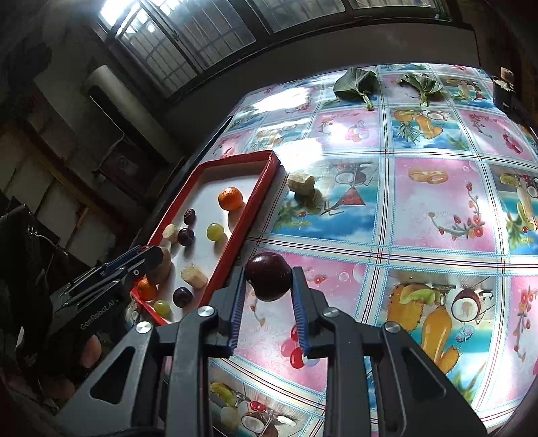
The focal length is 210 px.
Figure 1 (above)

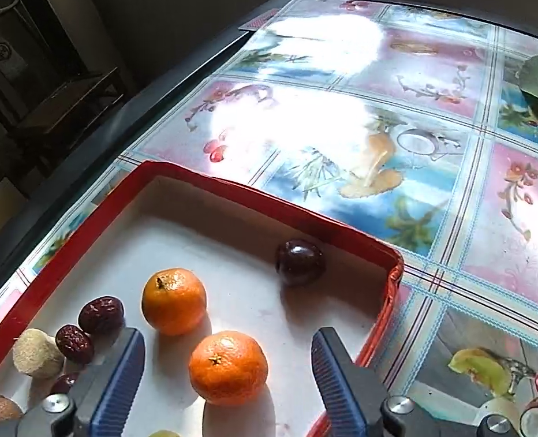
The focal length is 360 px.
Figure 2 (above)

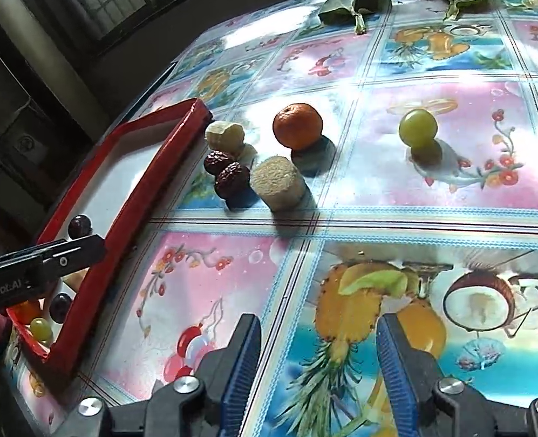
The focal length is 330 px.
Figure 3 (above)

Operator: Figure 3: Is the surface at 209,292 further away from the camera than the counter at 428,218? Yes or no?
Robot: Yes.
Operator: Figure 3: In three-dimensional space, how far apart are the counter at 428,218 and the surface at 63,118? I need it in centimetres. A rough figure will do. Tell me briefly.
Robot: About 206cm, straight-line.
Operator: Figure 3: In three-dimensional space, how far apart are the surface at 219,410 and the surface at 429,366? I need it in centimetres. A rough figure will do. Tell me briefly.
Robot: I'd say 6cm.
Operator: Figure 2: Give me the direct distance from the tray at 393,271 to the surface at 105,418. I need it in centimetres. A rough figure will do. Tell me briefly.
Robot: About 14cm.
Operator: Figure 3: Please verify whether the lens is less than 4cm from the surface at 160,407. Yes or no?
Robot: No.
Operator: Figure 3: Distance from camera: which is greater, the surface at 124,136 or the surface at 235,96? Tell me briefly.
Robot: That would be the surface at 124,136.
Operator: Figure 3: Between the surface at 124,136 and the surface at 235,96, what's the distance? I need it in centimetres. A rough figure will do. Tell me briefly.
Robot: Roughly 18cm in a straight line.
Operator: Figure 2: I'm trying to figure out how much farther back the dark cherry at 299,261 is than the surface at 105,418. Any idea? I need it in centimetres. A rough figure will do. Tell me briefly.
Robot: Something like 11cm.
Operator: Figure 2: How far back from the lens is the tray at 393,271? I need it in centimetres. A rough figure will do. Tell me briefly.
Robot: I'd say 16cm.
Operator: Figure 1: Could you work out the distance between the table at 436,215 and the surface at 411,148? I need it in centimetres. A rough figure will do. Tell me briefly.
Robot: 11cm
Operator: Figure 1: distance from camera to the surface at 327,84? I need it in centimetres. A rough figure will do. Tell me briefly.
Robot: The depth is 42cm.
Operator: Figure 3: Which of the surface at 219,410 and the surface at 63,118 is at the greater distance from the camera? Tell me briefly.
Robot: The farther one is the surface at 63,118.
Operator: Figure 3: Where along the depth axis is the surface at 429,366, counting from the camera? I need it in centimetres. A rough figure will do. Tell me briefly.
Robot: About 8cm.
